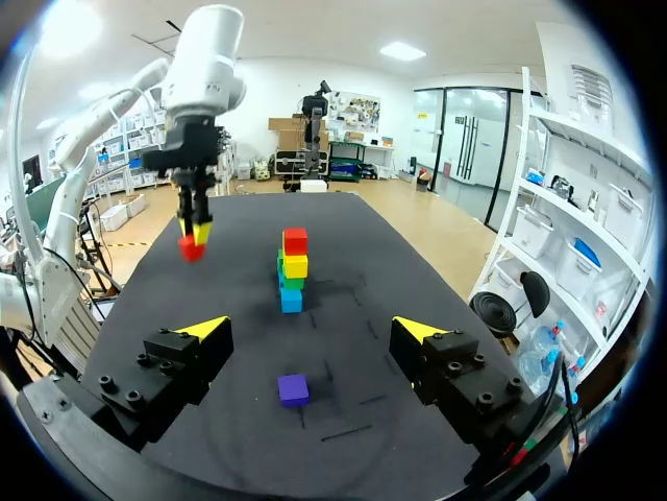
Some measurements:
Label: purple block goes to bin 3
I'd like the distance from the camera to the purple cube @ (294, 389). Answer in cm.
Looks like 20 centimeters.
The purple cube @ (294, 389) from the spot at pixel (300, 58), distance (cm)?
Around 475 centimeters, point to point.
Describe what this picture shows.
A wide-angle view from a gripper over a dark table with colored blocks on it, with a white robot arm on the left and shelves around a bright room.
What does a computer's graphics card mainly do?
It processes and produces the images shown on the screen.
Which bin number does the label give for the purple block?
Bin 3
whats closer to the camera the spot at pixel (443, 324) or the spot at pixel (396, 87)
The spot at pixel (443, 324) sits closer.
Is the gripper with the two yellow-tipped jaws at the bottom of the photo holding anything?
No, its jaws are open and there is nothing between them.
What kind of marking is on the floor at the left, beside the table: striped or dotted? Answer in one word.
Striped
